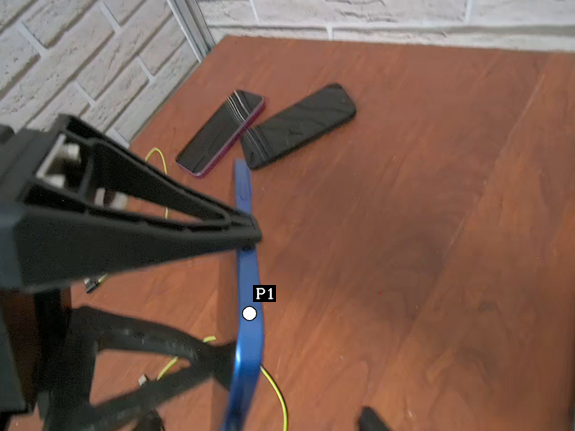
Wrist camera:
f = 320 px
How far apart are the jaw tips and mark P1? 3.2 centimeters
